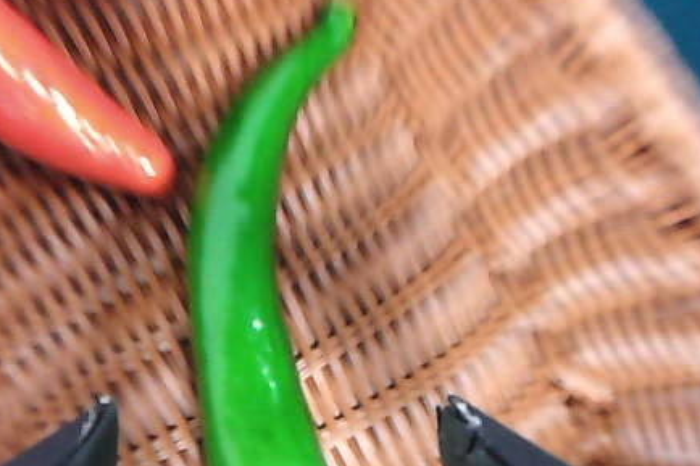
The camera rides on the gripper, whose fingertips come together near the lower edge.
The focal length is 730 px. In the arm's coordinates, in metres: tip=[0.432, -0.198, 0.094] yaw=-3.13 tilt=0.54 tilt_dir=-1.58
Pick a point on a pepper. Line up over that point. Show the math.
Pepper: pixel (262, 437)
Going straight down, the gripper lands at: (285, 441)
Gap right in the image ≈ -0.006 m
Gap up in the image ≈ 0.001 m
Image right, in the arm's axes = (cos(yaw), sin(yaw)) = (cos(-3.13), sin(-3.13)) = (-1.000, -0.012)
Image up, in the arm's axes = (-sin(yaw), cos(yaw)) = (0.012, -1.000)
Move = gap right × image right + gap up × image up = -0.006 × (-1.000, -0.012) + 0.001 × (0.012, -1.000) = (0.006, -0.001) m
New position = tip + move = (0.432, -0.198) + (0.006, -0.001) = (0.438, -0.199) m
Distance to move = √(0.006² + (-0.001)²) = 0.006 m
Lined up already (within 0.02 m)? 0.006 < 0.02, so yes
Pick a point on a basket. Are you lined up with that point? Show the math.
Basket: pixel (528, 292)
Going straight down, the gripper lands at: (285, 441)
Gap right in the image ≈ 0.064 m
Gap up in the image ≈ 0.037 m
Image right, in the arm's axes = (cos(yaw), sin(yaw)) = (cos(-3.13), sin(-3.13)) = (-1.000, -0.012)
Image up, in the arm's axes = (-sin(yaw), cos(yaw)) = (0.012, -1.000)
Move = gap right × image right + gap up × image up = 0.064 × (-1.000, -0.012) + 0.037 × (0.012, -1.000) = (-0.064, -0.038) m
New position = tip + move = (0.432, -0.198) + (-0.064, -0.038) = (0.368, -0.236) m
Distance to move = √((-0.064)² + (-0.038)²) = 0.074 m
Lined up (within 0.02 m)? 0.074 ≥ 0.02, so no
